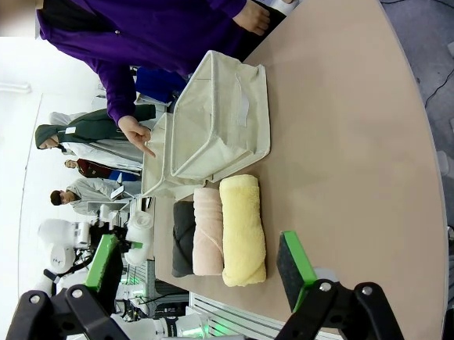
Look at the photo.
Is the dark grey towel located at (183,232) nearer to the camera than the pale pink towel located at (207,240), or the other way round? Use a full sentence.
Between the pale pink towel located at (207,240) and the dark grey towel located at (183,232), the one more in the foreground is the pale pink towel.

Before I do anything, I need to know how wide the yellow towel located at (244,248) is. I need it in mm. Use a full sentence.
To grasp the yellow towel located at (244,248), the gripper must open about 75 mm.

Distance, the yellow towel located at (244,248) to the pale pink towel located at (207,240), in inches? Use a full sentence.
The direct distance between the yellow towel located at (244,248) and the pale pink towel located at (207,240) works out to 6.4 in.

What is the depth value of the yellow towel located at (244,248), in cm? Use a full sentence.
The distance from the camera to the yellow towel located at (244,248) is 49.5 cm.

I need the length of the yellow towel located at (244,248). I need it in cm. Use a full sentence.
Tip to tip, the yellow towel located at (244,248) measures about 20.9 cm.

